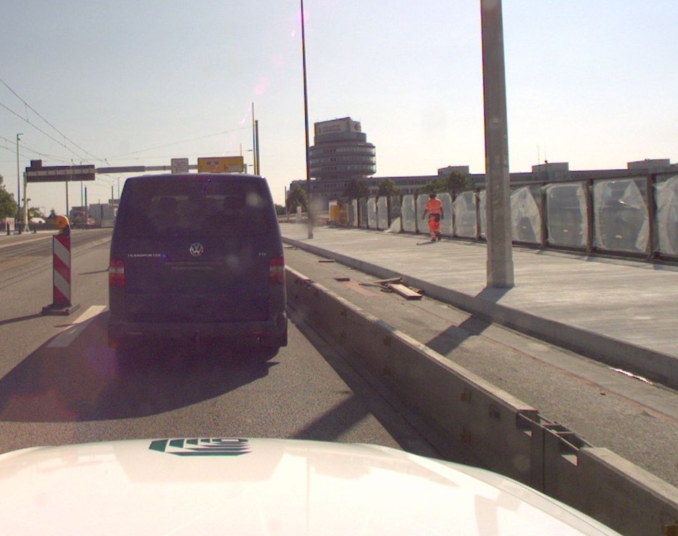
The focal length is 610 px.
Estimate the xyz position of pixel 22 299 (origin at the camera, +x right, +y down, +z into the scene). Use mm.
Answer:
(-5529, 602, 9765)

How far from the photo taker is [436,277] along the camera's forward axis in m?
12.7

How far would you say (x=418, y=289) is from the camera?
1235cm

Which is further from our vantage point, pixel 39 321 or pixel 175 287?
pixel 39 321

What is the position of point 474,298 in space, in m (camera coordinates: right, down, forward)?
(1.96, 0.43, 10.35)

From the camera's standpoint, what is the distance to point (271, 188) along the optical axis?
236 inches

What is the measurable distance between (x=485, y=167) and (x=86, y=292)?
751 centimetres

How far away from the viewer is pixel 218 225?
19.0ft

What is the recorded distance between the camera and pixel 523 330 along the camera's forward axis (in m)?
8.78

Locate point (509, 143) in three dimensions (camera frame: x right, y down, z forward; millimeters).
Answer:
(2745, -2126, 11198)

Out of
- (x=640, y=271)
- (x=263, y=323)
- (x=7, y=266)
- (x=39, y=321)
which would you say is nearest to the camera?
(x=263, y=323)

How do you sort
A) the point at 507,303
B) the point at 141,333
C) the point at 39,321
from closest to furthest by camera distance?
the point at 141,333
the point at 39,321
the point at 507,303

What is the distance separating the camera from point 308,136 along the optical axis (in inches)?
1119

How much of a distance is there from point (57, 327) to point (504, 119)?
798 centimetres

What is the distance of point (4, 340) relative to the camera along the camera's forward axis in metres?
6.56

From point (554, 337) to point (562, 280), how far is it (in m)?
3.74

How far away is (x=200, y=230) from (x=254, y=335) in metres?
1.13

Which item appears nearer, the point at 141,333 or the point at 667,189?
the point at 141,333

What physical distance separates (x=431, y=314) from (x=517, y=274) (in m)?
3.74

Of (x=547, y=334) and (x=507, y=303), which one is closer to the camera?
(x=547, y=334)

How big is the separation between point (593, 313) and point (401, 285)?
4717mm

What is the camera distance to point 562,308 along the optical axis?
9.04 metres

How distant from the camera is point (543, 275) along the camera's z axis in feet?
41.1
